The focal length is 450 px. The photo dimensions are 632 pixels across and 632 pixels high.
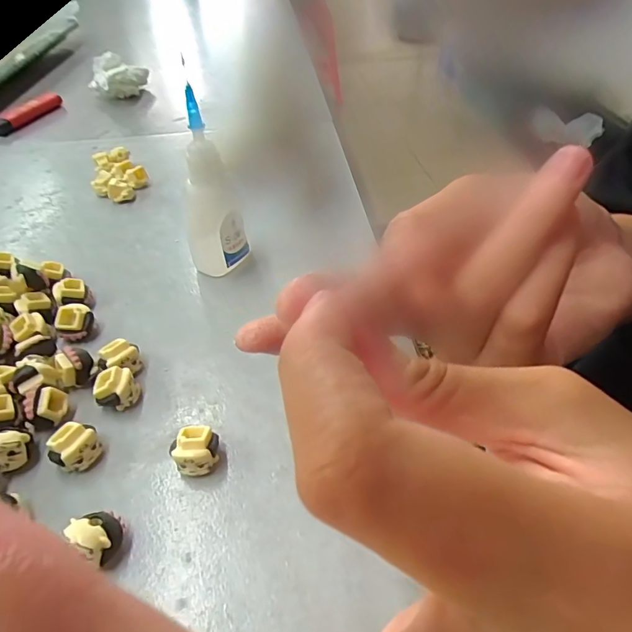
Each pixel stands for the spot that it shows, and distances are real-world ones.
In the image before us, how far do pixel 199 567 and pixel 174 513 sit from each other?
2.1cm

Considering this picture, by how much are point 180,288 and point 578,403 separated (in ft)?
0.645

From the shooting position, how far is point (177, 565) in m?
0.143

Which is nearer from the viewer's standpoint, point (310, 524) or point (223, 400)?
point (310, 524)

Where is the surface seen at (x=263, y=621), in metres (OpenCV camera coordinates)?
(-0.015, 0.089, 0.132)

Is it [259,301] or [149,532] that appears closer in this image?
[149,532]

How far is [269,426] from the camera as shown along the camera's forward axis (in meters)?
0.178

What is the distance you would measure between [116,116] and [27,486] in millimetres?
374

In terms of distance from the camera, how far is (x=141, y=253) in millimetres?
266

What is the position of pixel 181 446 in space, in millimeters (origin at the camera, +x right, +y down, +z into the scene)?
(-47, 45, 159)

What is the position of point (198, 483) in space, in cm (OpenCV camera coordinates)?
(-4.2, 6.0, 16.2)

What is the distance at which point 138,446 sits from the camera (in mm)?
174

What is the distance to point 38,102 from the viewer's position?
0.429 metres

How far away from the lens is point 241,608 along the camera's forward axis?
0.134 m

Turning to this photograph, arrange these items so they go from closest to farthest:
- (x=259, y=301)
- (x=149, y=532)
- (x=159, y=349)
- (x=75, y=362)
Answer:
(x=149, y=532) → (x=75, y=362) → (x=159, y=349) → (x=259, y=301)

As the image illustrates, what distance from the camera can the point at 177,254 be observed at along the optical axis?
0.262 meters

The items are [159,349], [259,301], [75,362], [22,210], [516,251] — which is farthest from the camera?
[22,210]

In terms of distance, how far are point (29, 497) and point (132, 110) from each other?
1.308ft

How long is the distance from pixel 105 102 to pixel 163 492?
43.8 centimetres

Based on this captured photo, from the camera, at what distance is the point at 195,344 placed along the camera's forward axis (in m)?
0.214

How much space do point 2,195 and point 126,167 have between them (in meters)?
0.088

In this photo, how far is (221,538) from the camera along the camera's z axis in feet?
0.488

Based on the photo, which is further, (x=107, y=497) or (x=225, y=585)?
(x=107, y=497)
